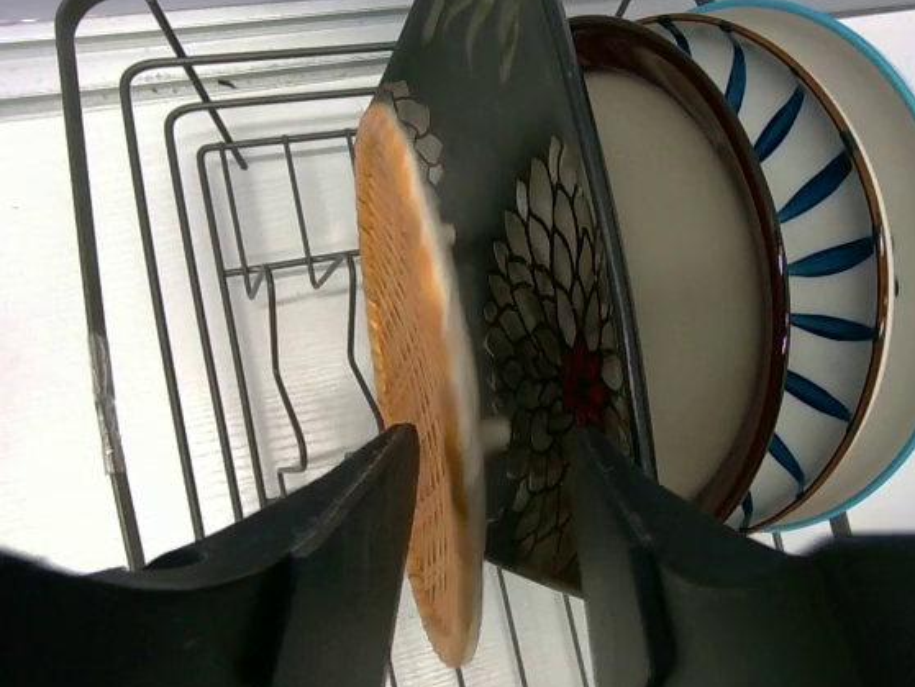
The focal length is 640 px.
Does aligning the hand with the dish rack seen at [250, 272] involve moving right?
No
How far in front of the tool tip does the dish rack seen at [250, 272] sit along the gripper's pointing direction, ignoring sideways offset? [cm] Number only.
15.5
